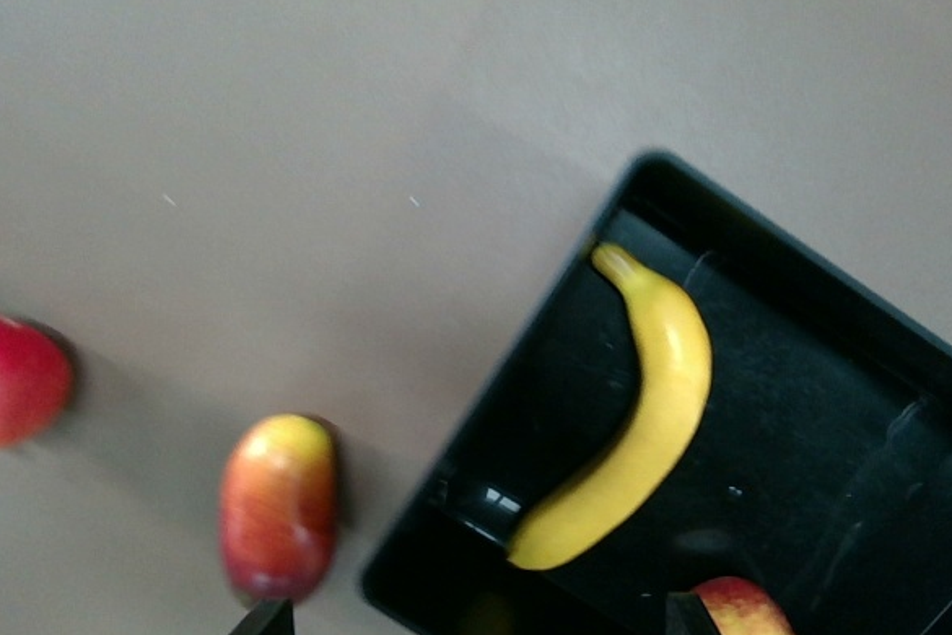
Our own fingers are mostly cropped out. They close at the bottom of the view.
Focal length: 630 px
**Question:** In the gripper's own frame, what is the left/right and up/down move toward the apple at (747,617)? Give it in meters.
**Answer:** The in-plane displacement from the gripper axis to the apple at (747,617) amounts to 0.131 m to the right and 0.086 m down.

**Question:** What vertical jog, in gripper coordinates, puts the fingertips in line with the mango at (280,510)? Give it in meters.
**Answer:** The gripper's vertical error to the mango at (280,510), expressed in its own frame, is 0.030 m down.

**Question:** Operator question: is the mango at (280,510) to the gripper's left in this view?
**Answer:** yep

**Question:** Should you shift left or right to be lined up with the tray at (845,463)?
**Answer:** Easy: right.

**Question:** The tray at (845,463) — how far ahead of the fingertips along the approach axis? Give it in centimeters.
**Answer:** 20.6 cm.

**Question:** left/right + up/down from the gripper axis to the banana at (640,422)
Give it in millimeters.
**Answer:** Move 72 mm to the right and 20 mm up.

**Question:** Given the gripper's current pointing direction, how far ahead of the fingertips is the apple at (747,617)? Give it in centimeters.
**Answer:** The apple at (747,617): 16.9 cm.

